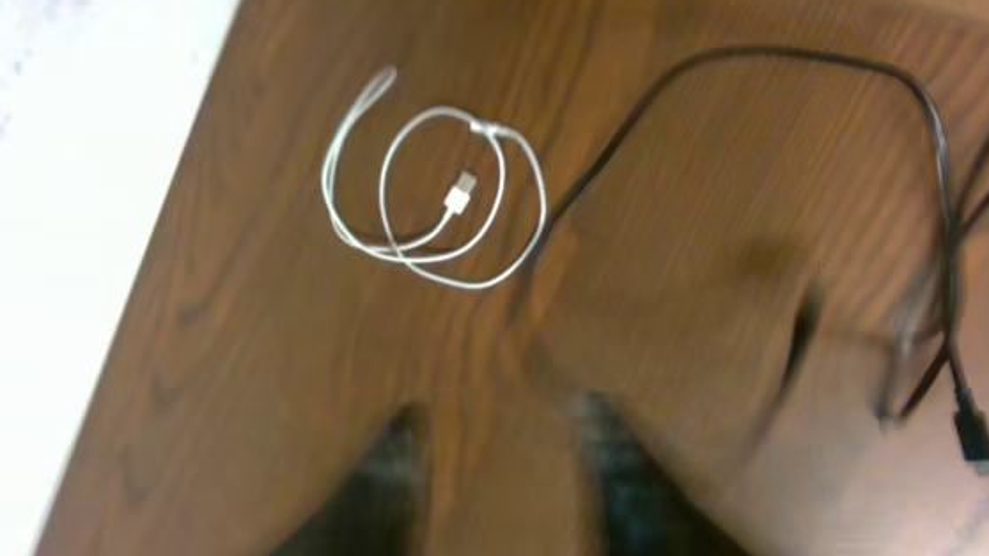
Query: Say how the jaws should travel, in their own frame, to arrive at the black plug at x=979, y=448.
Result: right: 22.8 centimeters, down: 12.4 centimeters and forward: 13.4 centimeters
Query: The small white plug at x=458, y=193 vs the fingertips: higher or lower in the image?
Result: higher
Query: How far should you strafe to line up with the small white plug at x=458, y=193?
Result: left: 2.4 centimeters
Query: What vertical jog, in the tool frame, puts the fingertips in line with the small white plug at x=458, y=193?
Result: down: 5.4 centimeters
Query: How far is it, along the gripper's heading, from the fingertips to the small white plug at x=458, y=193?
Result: approx. 29.4 centimeters
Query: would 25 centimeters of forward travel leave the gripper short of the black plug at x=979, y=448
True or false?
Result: false
